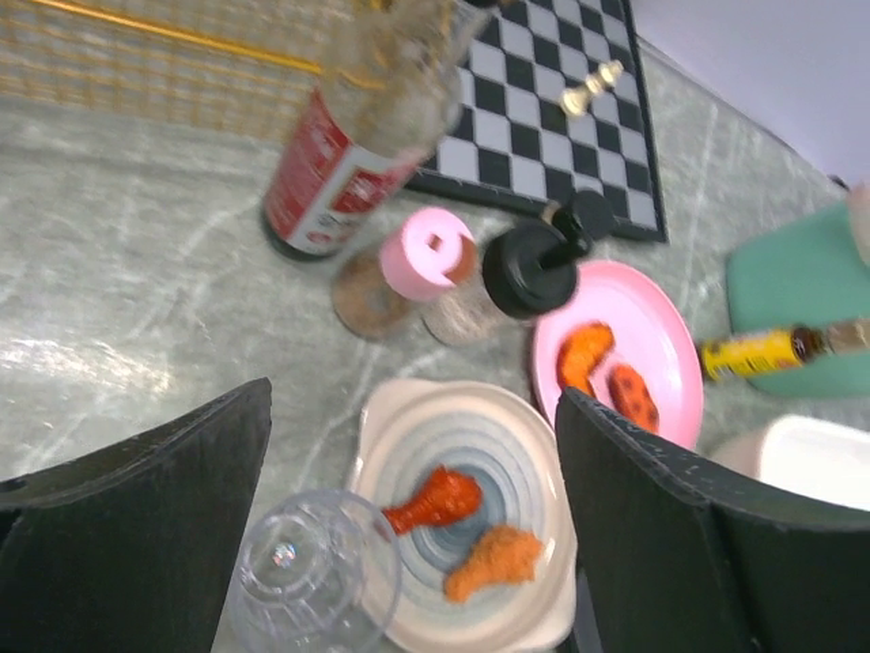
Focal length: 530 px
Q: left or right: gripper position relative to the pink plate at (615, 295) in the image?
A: left
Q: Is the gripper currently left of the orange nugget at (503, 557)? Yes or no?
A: Yes.
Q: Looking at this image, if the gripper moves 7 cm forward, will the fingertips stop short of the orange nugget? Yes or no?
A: No.
